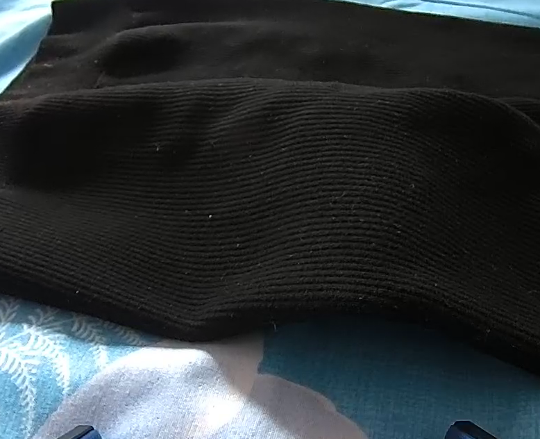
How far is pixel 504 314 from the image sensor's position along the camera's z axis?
5.45 inches

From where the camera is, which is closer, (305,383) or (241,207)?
(305,383)

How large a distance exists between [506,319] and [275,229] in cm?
7.7

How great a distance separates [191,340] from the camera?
15.9 centimetres

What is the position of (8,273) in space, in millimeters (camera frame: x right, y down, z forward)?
(-96, 17, 173)

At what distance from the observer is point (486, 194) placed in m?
0.165

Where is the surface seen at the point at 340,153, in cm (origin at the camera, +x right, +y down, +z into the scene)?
(2.3, -2.2, 16.9)

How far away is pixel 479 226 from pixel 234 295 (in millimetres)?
82

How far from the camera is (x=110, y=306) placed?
0.543 ft

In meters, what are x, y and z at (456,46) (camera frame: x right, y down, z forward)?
(0.117, -0.114, 0.304)

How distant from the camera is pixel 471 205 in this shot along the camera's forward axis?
161 mm

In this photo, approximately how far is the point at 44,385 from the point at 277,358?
7.5cm

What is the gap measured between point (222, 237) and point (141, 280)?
0.106 feet

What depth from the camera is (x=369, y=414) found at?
13.9 centimetres

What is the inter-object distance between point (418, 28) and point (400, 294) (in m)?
0.242

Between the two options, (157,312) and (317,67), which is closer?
(157,312)

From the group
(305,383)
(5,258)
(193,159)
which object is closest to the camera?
(305,383)

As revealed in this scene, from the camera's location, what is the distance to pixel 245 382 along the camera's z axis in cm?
14.8

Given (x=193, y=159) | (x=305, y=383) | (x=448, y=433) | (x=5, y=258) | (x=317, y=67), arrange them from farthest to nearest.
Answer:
(x=317, y=67)
(x=193, y=159)
(x=5, y=258)
(x=305, y=383)
(x=448, y=433)

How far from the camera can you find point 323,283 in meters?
0.144

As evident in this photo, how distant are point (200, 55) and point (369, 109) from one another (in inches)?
6.09

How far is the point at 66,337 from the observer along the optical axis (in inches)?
6.35
